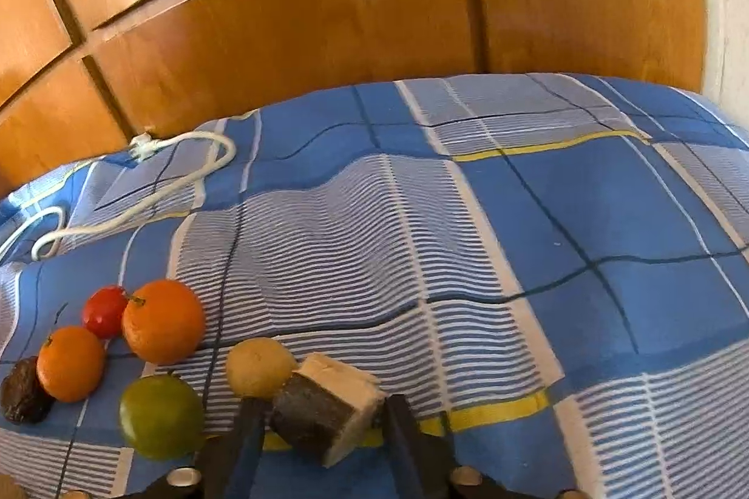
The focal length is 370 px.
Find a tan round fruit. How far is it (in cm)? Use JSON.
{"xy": [260, 366], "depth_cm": 12.9}
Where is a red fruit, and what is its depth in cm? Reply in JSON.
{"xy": [105, 311], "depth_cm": 17.5}
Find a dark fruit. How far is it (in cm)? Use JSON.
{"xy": [23, 399], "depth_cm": 14.9}
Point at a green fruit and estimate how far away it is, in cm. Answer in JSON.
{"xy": [161, 417], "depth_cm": 11.7}
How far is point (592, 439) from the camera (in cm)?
8.7
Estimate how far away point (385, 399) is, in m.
0.111
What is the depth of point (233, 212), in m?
0.221
